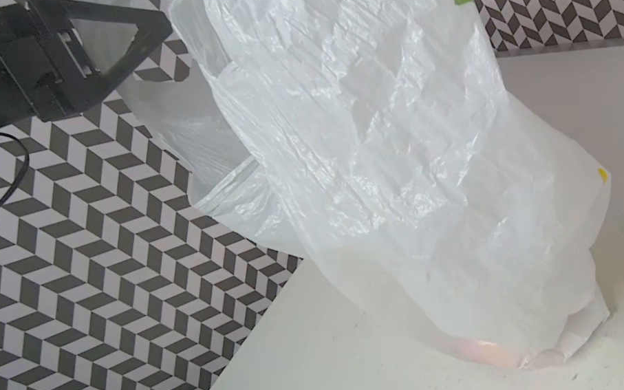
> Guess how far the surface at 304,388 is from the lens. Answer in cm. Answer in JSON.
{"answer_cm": 52.3}
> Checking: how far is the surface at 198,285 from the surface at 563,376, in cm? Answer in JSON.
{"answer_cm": 56.7}
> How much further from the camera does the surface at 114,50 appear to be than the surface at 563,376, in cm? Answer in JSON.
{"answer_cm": 6.2}
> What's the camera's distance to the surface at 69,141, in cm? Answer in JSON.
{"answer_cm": 64.5}
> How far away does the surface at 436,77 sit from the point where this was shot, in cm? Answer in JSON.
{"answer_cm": 20.5}
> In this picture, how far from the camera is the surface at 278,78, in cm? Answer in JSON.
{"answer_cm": 22.8}
